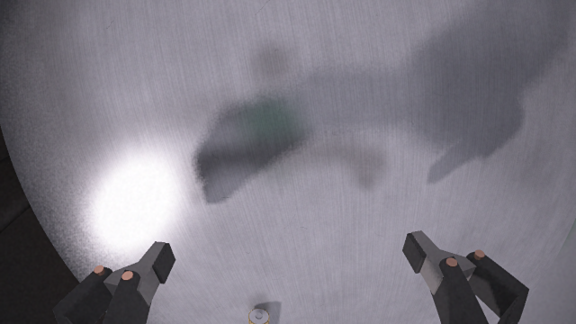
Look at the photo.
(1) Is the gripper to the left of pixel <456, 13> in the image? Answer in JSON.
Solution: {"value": true}
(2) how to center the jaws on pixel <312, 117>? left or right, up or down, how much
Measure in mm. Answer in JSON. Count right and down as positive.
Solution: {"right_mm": 10, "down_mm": -48}
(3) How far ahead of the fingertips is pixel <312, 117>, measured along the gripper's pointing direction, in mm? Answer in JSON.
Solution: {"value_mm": 25}
